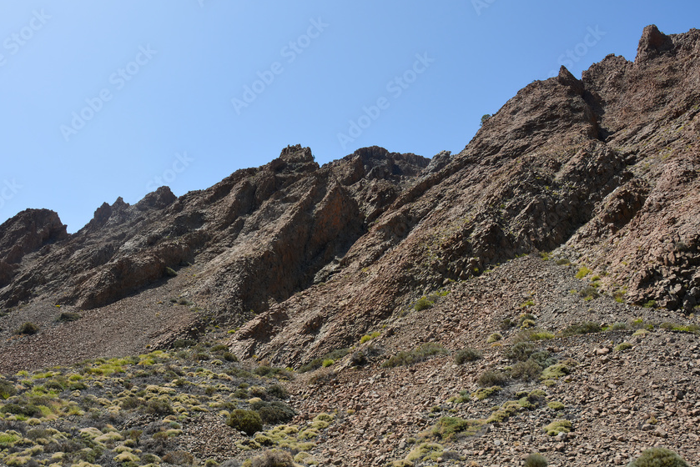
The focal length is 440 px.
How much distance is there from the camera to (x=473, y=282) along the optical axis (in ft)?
105

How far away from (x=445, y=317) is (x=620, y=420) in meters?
15.2

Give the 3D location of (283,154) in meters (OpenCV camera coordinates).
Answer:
(-11.91, -13.94, 77.86)

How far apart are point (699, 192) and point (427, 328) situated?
17.0m

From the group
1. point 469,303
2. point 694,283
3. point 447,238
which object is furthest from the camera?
point 447,238

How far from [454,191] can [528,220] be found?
521 inches

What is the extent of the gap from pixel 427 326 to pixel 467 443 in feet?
45.2

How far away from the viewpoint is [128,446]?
60.5ft

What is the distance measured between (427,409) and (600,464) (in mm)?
7588

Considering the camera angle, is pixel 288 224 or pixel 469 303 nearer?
pixel 469 303

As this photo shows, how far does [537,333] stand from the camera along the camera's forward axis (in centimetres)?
2257

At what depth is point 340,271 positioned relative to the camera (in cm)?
4726

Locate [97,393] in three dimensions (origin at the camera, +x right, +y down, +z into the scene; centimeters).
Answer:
(-1514, 956, 2575)

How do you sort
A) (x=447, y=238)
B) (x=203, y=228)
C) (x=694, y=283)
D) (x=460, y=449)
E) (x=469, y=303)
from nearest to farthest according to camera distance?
(x=460, y=449) → (x=694, y=283) → (x=469, y=303) → (x=447, y=238) → (x=203, y=228)

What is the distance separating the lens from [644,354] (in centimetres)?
1728

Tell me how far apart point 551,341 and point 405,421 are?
834 cm

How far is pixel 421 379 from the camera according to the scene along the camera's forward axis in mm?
22137

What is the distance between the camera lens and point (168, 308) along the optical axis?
48.4 m

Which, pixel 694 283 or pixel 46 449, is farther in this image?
pixel 694 283

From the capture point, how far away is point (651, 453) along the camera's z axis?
11.7 m

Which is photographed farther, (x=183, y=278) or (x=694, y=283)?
(x=183, y=278)

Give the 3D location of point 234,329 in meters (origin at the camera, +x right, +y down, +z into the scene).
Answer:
(-11.36, 9.48, 42.98)

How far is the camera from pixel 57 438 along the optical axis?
18130mm
